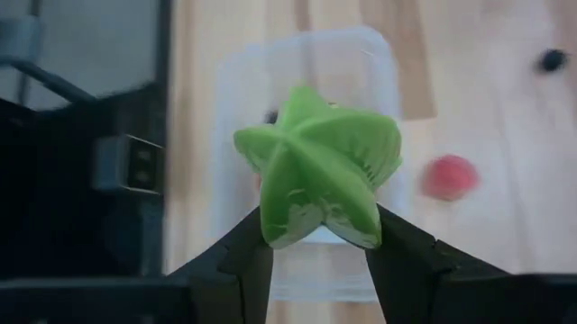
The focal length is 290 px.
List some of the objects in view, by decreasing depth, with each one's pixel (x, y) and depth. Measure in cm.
- small black object: [271, 117]; 25.2 cm
- clear plastic container: [355, 66]; 24.3 cm
- small black object: [552, 60]; 20.3 cm
- red strawberry toy: [449, 177]; 19.1 cm

